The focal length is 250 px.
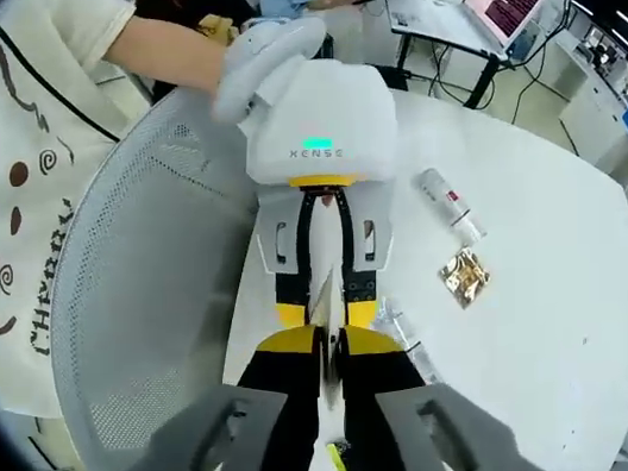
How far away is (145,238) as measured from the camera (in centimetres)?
21.7

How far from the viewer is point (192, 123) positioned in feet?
0.747

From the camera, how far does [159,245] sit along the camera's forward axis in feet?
0.770

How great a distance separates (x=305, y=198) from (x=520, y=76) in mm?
3433

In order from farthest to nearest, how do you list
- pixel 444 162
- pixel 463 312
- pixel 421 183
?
pixel 444 162 → pixel 421 183 → pixel 463 312

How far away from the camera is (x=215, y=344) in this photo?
0.324 metres

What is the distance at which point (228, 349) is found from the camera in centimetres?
25.6

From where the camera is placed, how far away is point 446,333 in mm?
256

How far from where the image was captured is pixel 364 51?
4.186 feet

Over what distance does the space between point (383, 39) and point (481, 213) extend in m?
1.464

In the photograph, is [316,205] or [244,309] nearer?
[244,309]

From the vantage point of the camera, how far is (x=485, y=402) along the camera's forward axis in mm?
215

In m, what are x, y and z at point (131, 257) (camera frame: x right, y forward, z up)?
(-0.184, 0.203, -0.026)

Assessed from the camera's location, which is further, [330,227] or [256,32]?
[330,227]

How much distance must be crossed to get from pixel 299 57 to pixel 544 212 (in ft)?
1.601

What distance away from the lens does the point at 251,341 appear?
0.851 feet

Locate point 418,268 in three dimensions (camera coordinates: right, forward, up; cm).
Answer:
(12.7, 28.8, -4.2)

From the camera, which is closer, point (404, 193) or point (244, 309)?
point (244, 309)

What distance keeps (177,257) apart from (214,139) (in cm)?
14.2

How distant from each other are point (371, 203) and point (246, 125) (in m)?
0.086

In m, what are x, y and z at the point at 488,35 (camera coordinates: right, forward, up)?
(0.379, 0.315, 0.438)

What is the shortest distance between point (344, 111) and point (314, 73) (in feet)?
0.065

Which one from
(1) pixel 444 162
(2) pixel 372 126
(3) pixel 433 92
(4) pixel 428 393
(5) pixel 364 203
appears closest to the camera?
(4) pixel 428 393
